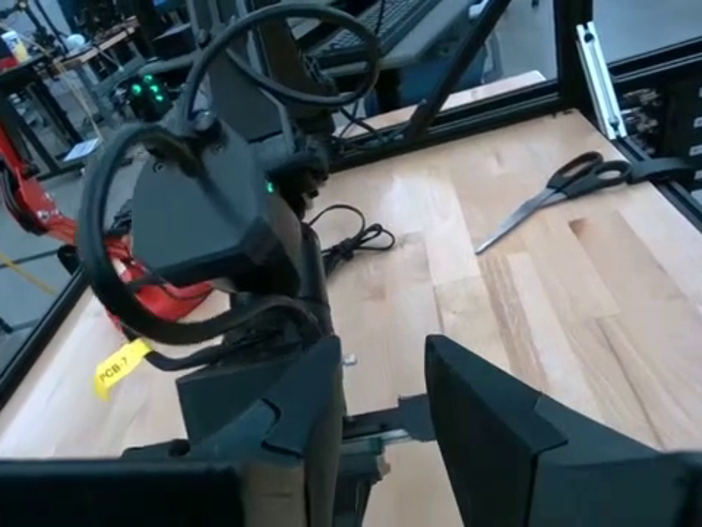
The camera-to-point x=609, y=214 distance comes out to 18 inches.
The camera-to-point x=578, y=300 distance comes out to 15 inches.
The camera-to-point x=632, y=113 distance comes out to 26 inches.
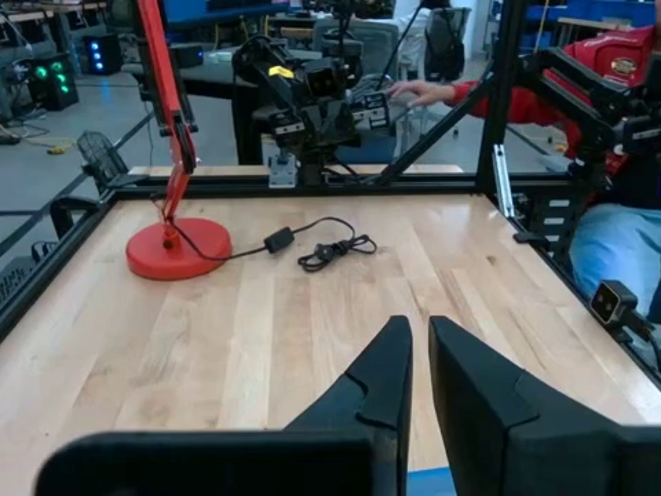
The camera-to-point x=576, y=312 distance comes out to 22 inches.
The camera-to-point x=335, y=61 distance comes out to 27 inches.
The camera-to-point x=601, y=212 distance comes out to 38 inches.
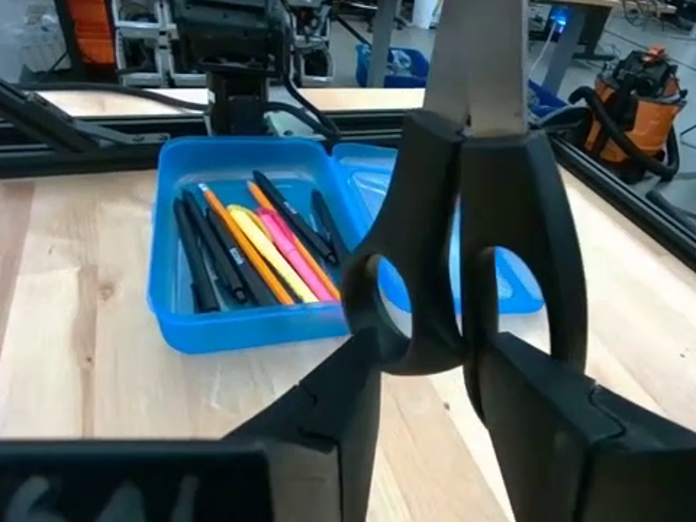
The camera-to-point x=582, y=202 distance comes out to 19 inches.
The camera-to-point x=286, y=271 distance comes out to 13 inches.
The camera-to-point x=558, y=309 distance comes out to 4 inches.
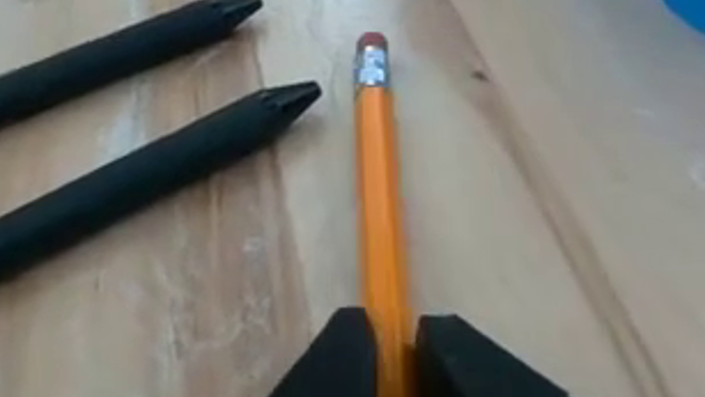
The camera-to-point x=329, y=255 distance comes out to 5 inches.
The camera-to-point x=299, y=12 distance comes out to 7 inches.
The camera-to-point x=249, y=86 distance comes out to 7 inches.
